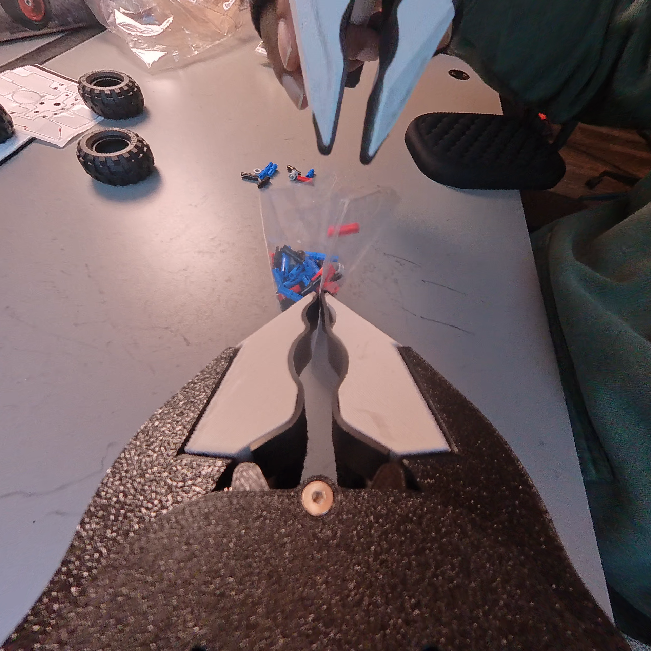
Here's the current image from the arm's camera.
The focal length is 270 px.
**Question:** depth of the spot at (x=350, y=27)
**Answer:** roughly 6 inches

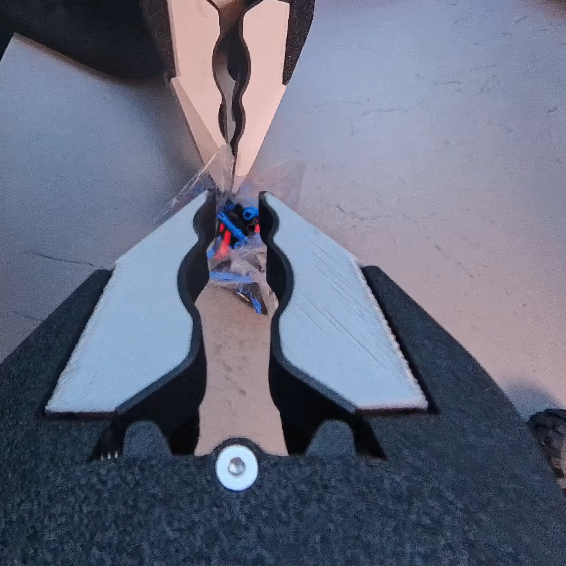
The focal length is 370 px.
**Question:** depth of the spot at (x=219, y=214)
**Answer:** roughly 8 inches

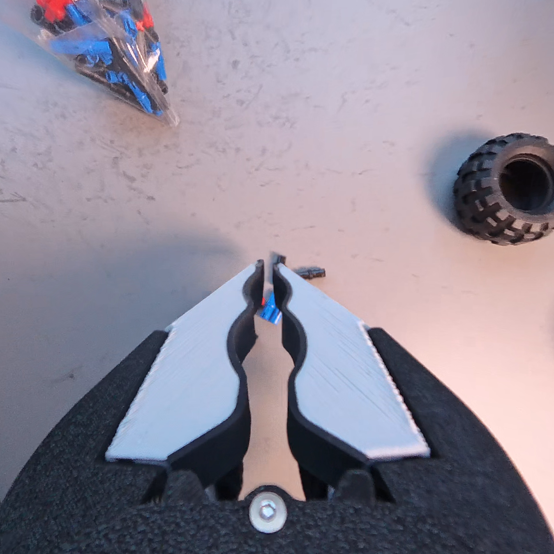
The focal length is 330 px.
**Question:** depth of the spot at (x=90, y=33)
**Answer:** roughly 6 inches

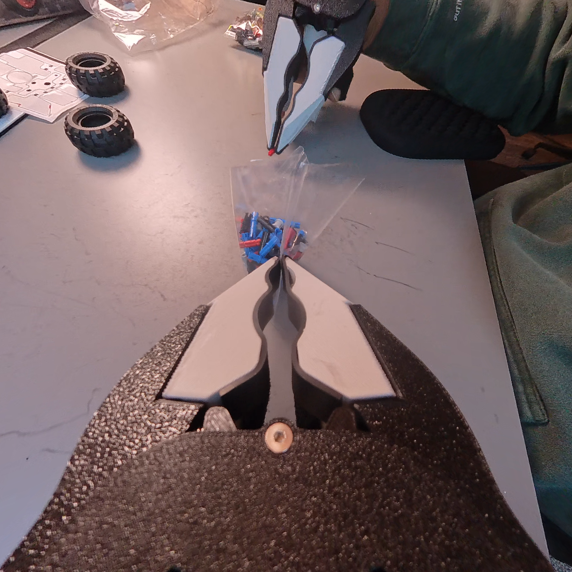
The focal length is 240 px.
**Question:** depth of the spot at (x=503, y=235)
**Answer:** roughly 9 inches

